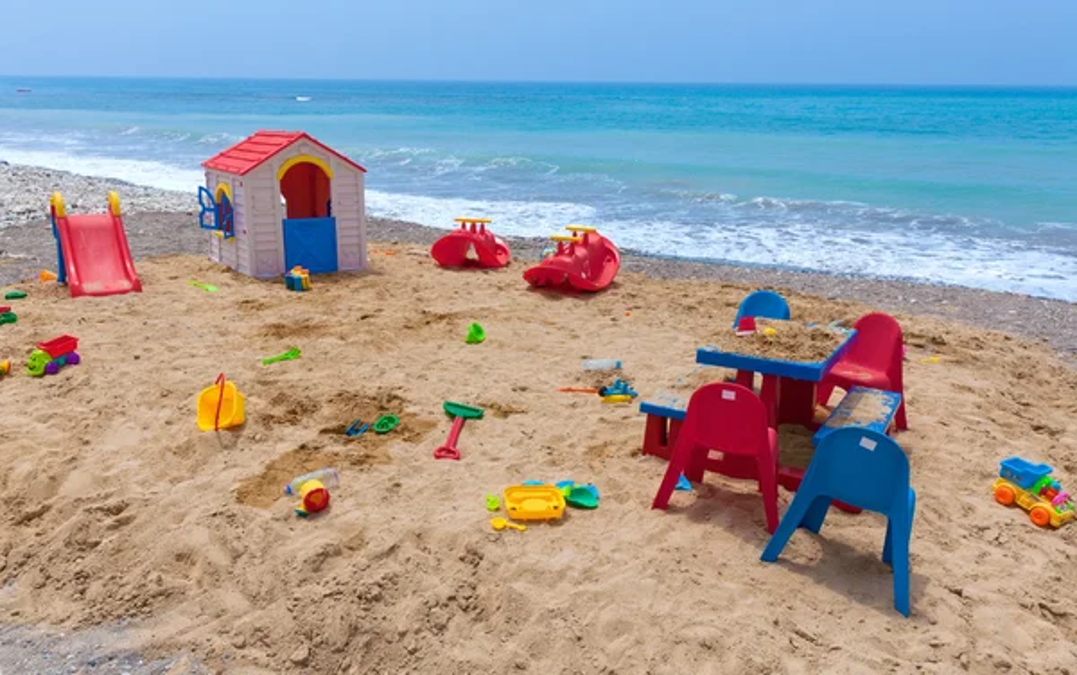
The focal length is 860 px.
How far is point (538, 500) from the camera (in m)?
4.578
